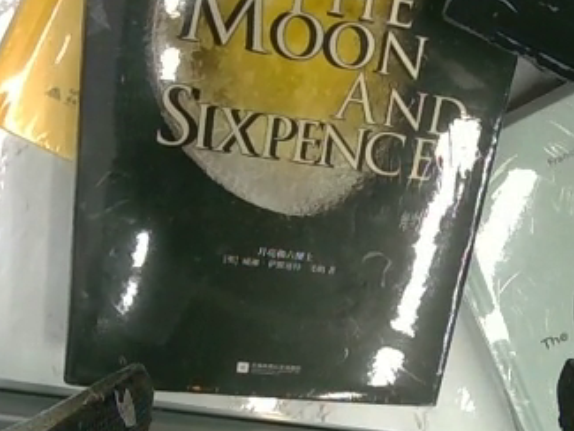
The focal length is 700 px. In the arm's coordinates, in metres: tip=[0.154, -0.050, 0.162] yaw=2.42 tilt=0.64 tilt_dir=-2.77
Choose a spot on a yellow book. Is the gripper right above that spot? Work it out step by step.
Yellow book: pixel (27, 90)
Spot straight below the gripper: (252, 238)
Offset right in the image ≈ -0.071 m
Offset up in the image ≈ 0.053 m
Image right, in the arm's axes = (cos(yaw), sin(yaw)) = (cos(2.42), sin(2.42)) = (-0.751, 0.661)
Image up, in the arm's axes = (-sin(yaw), cos(yaw)) = (-0.661, -0.751)
Move = offset right × image right + offset up × image up = -0.071 × (-0.751, 0.661) + 0.053 × (-0.661, -0.751) = (0.018, -0.087) m
New position = tip + move = (0.154, -0.050) + (0.018, -0.087) = (0.172, -0.137) m
Length of the move = √(0.018² + (-0.087)²) = 0.089 m
Lined up (within 0.02 m)? 0.089 ≥ 0.02, so no
